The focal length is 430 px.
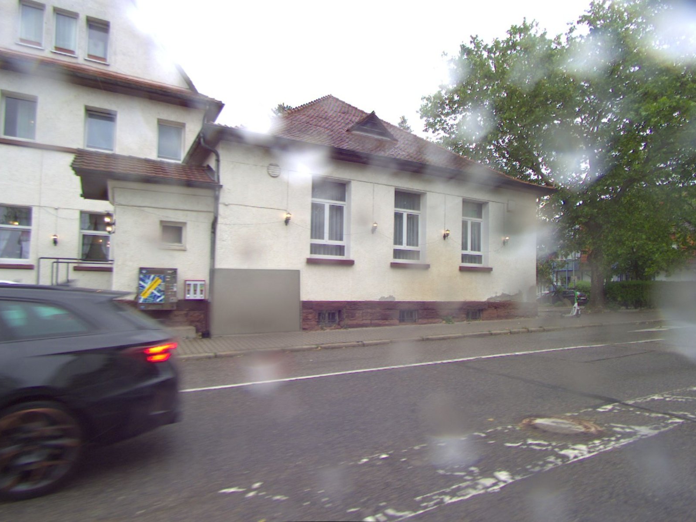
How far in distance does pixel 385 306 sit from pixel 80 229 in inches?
420

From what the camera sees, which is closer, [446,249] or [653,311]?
[446,249]

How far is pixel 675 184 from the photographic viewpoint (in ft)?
76.6

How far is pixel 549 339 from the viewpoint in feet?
35.0

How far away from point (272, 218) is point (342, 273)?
2.74 meters

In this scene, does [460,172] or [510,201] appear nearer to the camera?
[460,172]

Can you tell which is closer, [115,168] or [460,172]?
[115,168]

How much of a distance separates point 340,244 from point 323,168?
7.80 feet

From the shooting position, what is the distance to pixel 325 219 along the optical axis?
44.1 ft

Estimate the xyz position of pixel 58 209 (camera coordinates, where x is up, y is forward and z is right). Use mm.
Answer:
(1621, 13850, -9583)

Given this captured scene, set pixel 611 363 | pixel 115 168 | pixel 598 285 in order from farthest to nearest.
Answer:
1. pixel 598 285
2. pixel 115 168
3. pixel 611 363

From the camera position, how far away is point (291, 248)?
41.1 ft

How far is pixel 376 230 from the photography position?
14.0 meters

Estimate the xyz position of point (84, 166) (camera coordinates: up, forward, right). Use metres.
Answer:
(2.13, 9.90, -6.21)

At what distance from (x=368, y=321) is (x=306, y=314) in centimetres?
220

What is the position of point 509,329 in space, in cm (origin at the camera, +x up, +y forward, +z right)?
(-203, 1339, 499)

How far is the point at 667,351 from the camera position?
341 inches

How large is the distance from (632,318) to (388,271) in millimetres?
9823

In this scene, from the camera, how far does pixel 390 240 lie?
560 inches

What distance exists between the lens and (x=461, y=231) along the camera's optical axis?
16.4 metres

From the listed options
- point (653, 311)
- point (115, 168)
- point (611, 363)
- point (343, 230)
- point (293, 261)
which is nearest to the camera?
point (611, 363)

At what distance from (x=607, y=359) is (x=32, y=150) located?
1671 cm

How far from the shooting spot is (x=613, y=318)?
16.2 meters
